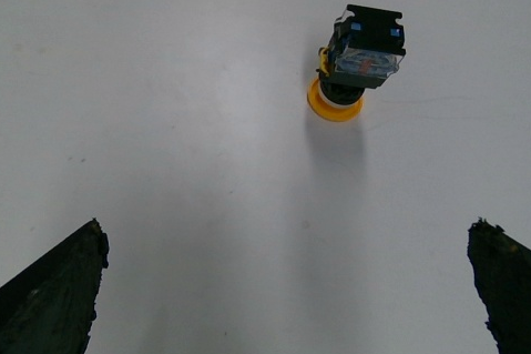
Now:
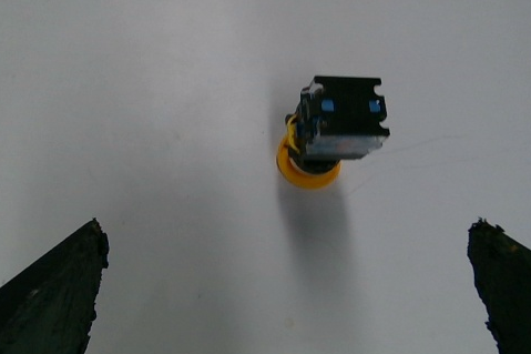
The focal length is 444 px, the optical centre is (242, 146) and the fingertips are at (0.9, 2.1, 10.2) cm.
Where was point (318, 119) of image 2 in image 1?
[347, 38]
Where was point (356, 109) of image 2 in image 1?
[380, 32]
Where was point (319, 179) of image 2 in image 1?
[343, 112]
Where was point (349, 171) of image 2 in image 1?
[370, 112]
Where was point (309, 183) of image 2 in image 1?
[334, 116]
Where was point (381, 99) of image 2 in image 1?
[401, 28]
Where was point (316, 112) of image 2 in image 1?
[346, 31]
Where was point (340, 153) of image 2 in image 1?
[363, 75]
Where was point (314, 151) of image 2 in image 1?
[341, 69]
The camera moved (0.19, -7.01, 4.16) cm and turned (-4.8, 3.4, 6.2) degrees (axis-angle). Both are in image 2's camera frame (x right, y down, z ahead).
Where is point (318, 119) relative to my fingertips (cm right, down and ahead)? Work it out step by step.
Same point in image 1: (347, 38)
Lens distortion: small
With the camera's turn undone = (347, 38) rotated by (4.8, -3.4, -6.2) degrees = (307, -10)
Parallax in y = -10 - 119 = -129 px
Pixels from centre = -10 - 146 = -156 px
Depth = (focal length * move down - pixels from centre * move ahead) / parallax = (444 * (-7.01) - (-156) * 4.16) / (-129) = (-3112.44 - (-648.96)) / (-129) = -2463.48 / (-129) = 19.1 cm
Right of the camera = (x - centre x) * depth / focal length = (318 - 242) * 19.1 / 444 = 3.3 cm
Down from the camera = (y - centre y) * depth / focal length = (119 - 146) * 19.1 / 444 = -1.2 cm
From the fingertips = (right, down, depth) - fingertips = (3.3, -1.2, 19.1) - (0.9, 2.1, 10.2) = (2.4, -3.3, 8.9) cm
Is that point where the fingertips would close? no
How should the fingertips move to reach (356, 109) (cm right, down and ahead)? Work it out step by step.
Same point in image 1: (380, 32)
Lens distortion: small
With the camera's turn undone = (380, 32) rotated by (4.8, -3.4, -6.2) degrees = (340, -20)
Parallax in y = -20 - 109 = -129 px
Pixels from centre = -20 - 146 = -166 px
Depth = (focal length * move down - pixels from centre * move ahead) / parallax = (444 * (-7.01) - (-166) * 4.16) / (-129) = (-3112.44 - (-690.56)) / (-129) = -2421.88 / (-129) = 18.8 cm
Right of the camera = (x - centre x) * depth / focal length = (356 - 242) * 18.8 / 444 = 4.8 cm
Down from the camera = (y - centre y) * depth / focal length = (109 - 146) * 18.8 / 444 = -1.6 cm
From the fingertips = (right, down, depth) - fingertips = (4.8, -1.6, 18.8) - (0.9, 2.1, 10.2) = (3.9, -3.7, 8.6) cm
Is that point where the fingertips would close? no
